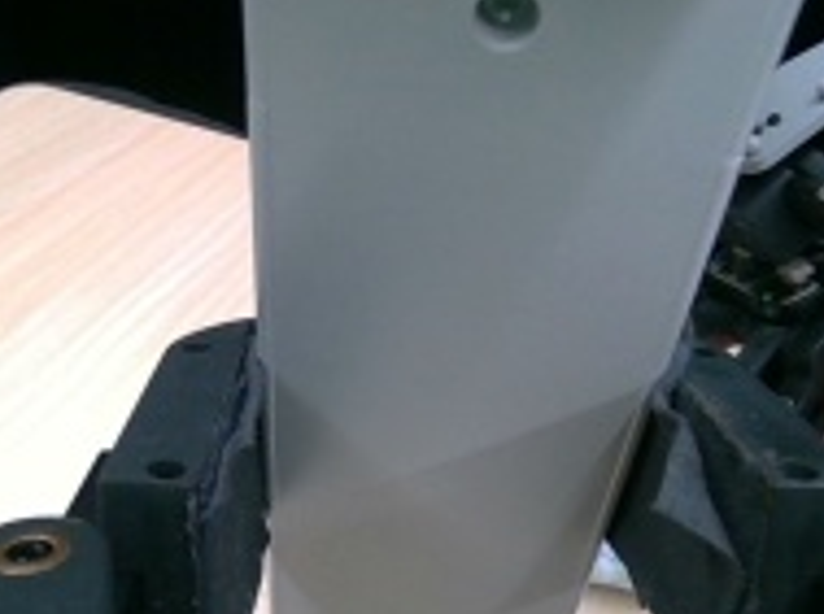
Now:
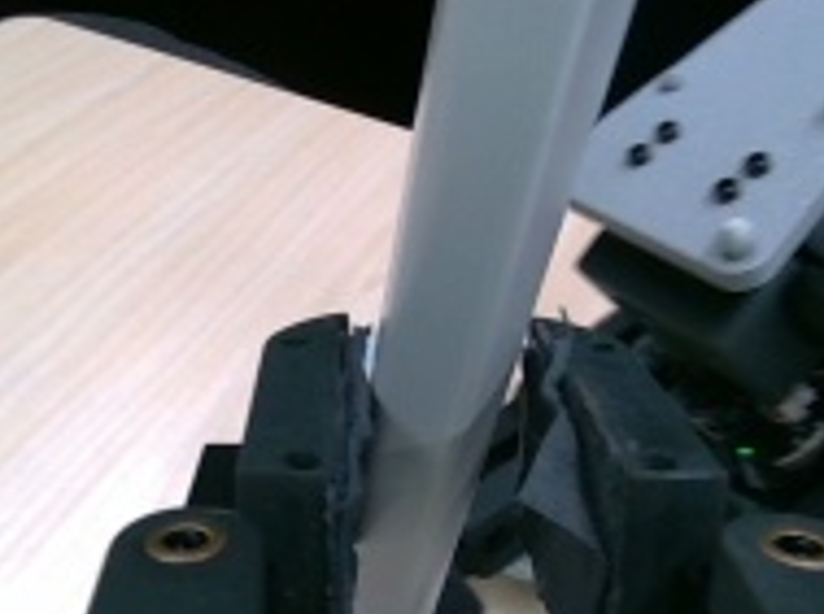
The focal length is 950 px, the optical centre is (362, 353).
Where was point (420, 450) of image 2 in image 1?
moved
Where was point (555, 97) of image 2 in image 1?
moved
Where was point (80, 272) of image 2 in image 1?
[96, 319]
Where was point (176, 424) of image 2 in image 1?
hidden
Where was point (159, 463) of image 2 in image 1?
hidden
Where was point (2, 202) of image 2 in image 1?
[17, 257]
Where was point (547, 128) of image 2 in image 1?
moved
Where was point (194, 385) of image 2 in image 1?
hidden
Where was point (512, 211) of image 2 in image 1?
moved
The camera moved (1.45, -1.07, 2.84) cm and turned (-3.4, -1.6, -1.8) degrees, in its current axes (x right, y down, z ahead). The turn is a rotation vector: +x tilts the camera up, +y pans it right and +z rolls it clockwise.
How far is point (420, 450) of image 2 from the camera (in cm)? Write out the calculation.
Match in image 1: it moved, so can't triangulate
Depth by eye ≈ 9.7 cm
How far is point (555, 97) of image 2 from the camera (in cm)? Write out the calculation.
Match in image 1: it moved, so can't triangulate
Depth by eye ≈ 7.4 cm
